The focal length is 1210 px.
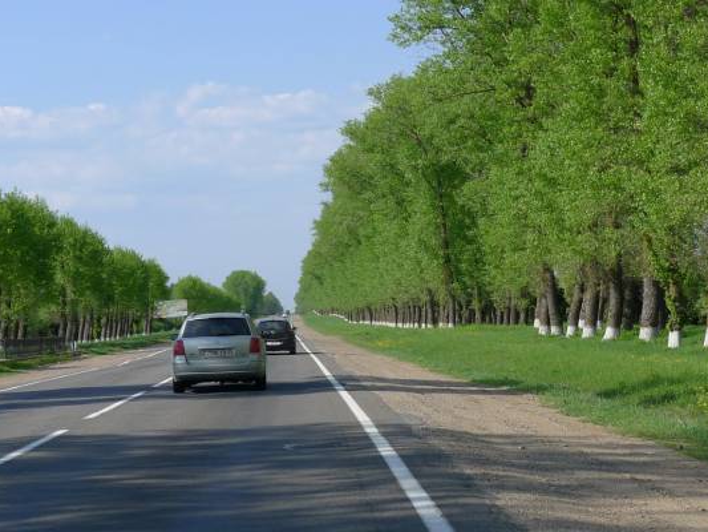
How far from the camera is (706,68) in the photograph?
27.5 meters

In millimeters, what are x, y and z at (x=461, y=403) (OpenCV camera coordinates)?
(1877, 2395, 20941)

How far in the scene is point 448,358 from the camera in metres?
40.8

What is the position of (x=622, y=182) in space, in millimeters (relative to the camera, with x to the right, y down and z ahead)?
(7262, -2247, 32355)

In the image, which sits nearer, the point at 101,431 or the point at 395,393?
the point at 101,431

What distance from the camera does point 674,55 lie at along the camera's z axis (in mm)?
30132

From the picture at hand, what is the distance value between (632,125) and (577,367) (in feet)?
28.0

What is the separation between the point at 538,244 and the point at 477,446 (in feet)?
91.6

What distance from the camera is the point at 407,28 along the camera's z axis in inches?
1793

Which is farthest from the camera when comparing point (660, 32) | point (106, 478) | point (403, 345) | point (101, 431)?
point (403, 345)

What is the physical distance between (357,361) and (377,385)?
51.2 ft

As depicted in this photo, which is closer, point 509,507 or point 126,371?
point 509,507

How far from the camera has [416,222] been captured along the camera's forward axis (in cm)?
6517

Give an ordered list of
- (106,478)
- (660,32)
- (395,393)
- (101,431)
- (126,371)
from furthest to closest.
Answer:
(126,371) → (660,32) → (395,393) → (101,431) → (106,478)

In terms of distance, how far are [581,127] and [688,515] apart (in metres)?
26.4

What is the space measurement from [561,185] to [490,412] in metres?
19.5

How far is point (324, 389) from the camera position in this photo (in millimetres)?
24967

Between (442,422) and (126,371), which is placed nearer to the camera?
(442,422)

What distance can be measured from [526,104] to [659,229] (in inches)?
593

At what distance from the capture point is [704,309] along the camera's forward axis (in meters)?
55.9

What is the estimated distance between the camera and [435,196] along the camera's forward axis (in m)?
63.4

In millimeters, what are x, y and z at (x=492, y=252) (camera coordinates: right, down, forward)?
(5982, -604, 51955)

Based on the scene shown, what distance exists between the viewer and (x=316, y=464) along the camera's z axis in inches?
474
